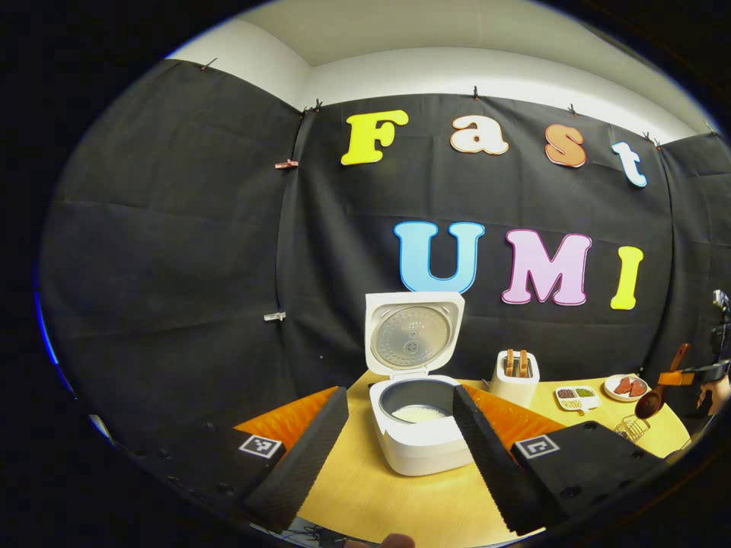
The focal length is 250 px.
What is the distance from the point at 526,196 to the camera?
70.3 cm

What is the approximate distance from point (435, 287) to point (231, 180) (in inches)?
35.00

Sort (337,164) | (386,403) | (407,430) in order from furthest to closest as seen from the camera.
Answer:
(337,164) > (386,403) > (407,430)

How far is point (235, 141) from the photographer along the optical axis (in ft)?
2.38

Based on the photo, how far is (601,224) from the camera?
59.0cm

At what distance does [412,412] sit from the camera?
529mm

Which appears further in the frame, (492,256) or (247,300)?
(247,300)

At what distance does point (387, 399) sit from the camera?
1.672 feet

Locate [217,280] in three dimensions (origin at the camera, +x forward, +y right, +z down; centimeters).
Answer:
(74.5, -52.3, 2.3)

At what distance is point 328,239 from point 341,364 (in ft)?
2.00

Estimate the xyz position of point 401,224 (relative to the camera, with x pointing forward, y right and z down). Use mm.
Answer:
(875, 130, -206)

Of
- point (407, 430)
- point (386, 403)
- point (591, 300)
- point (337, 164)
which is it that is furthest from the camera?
point (337, 164)

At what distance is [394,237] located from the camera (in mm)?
889

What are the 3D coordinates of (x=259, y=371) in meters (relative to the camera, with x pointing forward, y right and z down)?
(0.871, -0.453, 0.446)

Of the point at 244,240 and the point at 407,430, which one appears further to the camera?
the point at 244,240

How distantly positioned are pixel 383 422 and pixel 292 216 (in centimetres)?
93.3

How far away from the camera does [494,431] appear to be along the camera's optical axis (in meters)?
0.07

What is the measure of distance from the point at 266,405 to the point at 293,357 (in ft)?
0.95

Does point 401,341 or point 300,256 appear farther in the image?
point 300,256

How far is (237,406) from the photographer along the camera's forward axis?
0.73 meters

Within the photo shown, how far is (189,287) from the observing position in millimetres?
642

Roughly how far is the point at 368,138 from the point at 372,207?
36.6 centimetres

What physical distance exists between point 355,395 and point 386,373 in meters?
0.24
